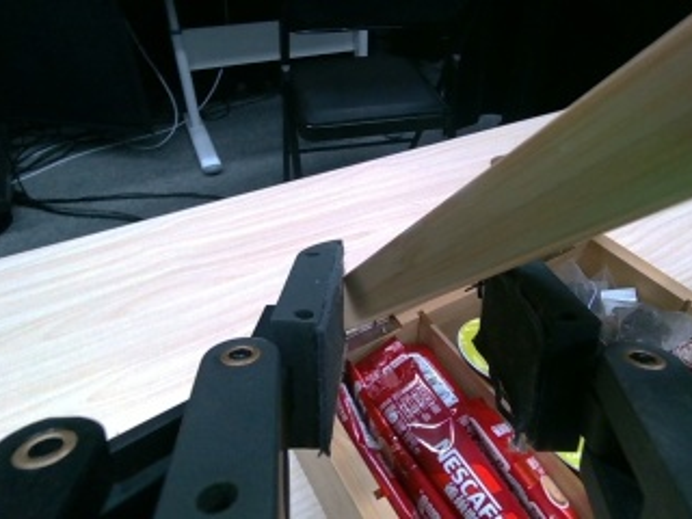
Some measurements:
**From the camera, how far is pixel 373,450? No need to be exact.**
Roughly 20 cm.

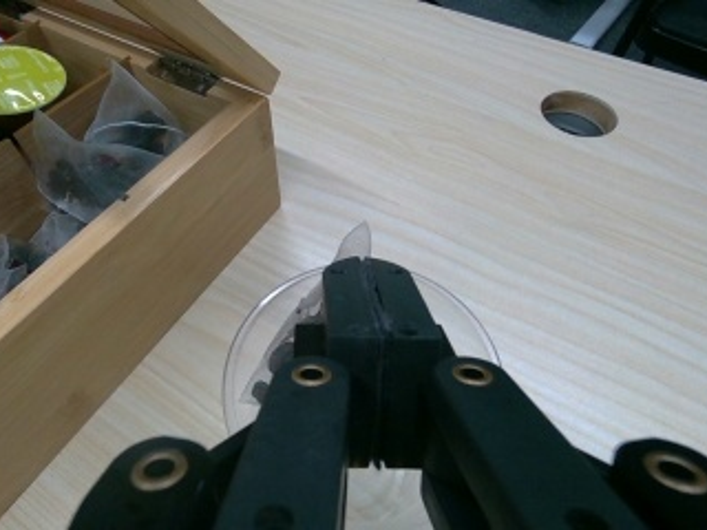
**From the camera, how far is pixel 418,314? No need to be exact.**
Roughly 9 cm.

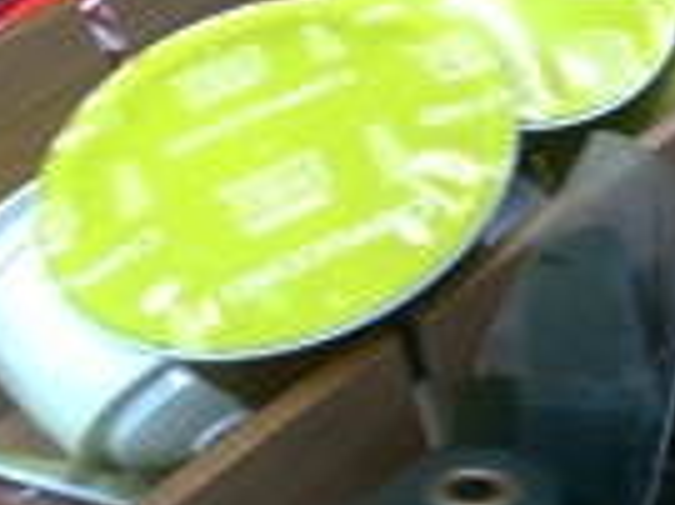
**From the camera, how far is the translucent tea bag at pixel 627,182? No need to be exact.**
Roughly 10 cm.

